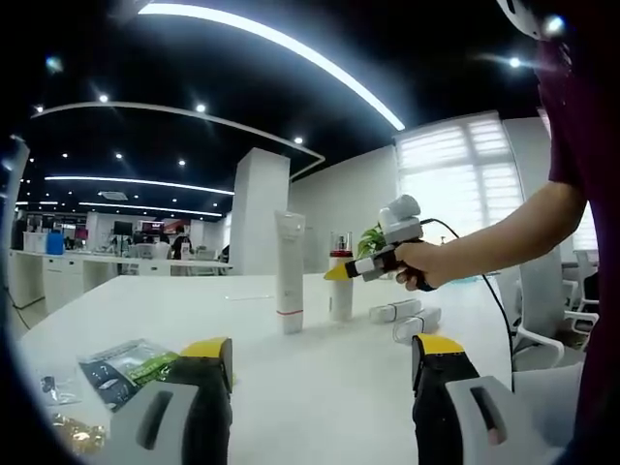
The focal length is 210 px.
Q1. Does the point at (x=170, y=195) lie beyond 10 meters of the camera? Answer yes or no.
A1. No

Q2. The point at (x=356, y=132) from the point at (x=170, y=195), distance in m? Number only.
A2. 5.15

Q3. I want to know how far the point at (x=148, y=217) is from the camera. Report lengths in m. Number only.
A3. 4.53

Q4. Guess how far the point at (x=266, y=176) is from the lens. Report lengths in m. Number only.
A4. 3.08

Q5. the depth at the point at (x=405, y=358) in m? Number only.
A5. 0.19

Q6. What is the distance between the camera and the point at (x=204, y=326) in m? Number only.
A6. 0.27

